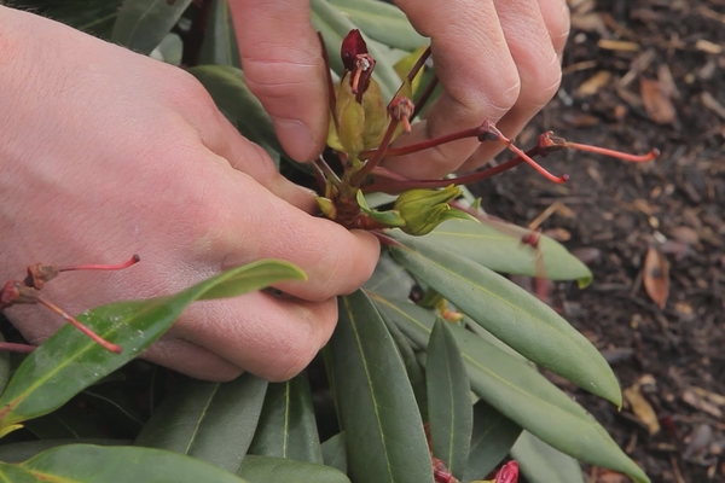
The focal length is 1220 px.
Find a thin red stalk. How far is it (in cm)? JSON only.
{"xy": [446, 181], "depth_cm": 37.4}
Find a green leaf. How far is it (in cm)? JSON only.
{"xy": [511, 315], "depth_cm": 40.7}
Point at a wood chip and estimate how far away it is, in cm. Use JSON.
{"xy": [656, 277], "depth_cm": 68.9}
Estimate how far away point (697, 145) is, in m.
0.770
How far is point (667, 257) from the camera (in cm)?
70.2
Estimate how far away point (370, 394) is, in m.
0.412
